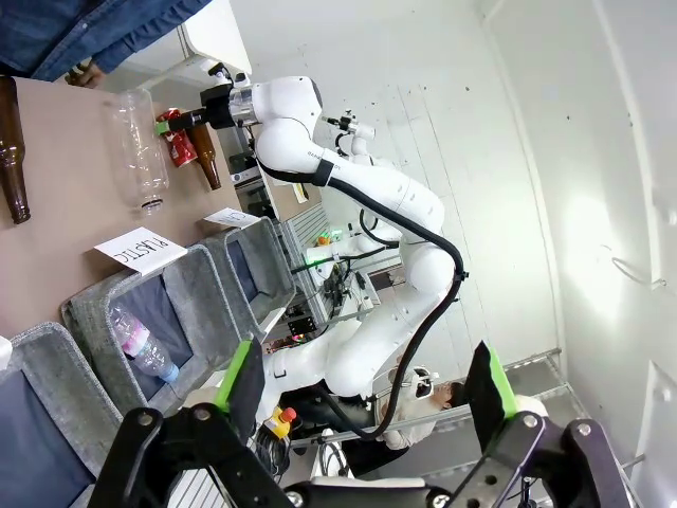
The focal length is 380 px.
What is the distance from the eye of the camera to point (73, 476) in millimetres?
324

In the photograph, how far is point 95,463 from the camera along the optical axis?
0.35m

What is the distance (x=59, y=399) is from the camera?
1.071 ft

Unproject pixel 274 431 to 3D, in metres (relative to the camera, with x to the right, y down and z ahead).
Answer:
(-0.180, 0.394, 0.891)

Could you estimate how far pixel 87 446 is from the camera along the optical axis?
1.131 feet

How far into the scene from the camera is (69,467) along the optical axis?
0.32 meters

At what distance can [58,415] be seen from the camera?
326mm

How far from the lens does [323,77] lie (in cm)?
233.7

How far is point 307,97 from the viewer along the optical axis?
2.115ft

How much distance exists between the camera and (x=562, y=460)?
3.25 inches

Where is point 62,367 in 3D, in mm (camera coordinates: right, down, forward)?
(-300, 99, 319)
